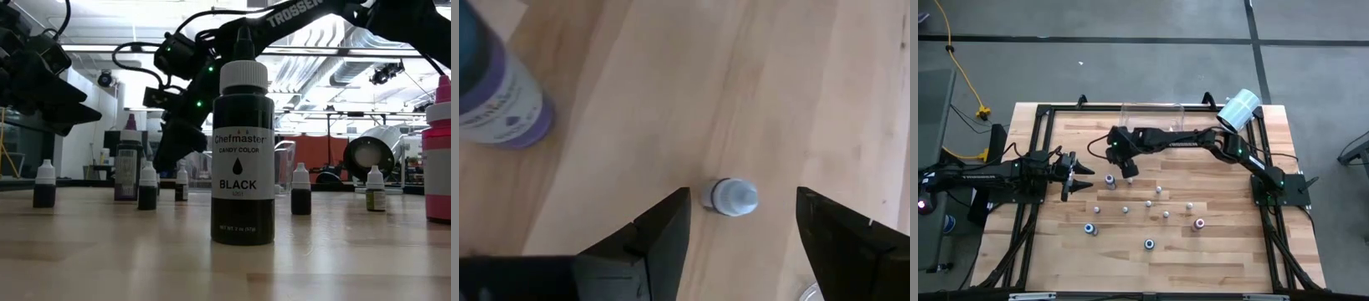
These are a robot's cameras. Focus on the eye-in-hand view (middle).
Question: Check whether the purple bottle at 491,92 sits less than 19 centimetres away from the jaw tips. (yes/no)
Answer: Yes

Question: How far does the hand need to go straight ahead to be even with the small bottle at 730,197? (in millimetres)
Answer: 9 millimetres.

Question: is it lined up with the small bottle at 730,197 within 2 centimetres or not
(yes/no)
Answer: Yes

